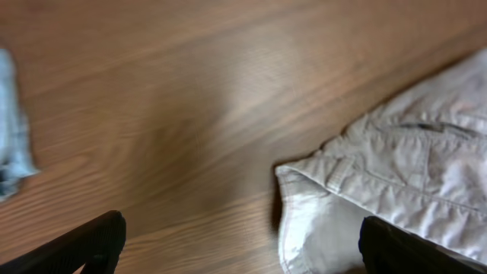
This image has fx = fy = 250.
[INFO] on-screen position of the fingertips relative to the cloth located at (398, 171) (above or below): below
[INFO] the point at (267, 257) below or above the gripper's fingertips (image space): below
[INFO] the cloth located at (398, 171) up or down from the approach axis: down
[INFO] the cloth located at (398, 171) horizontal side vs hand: right
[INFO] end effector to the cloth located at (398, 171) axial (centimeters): 20.3
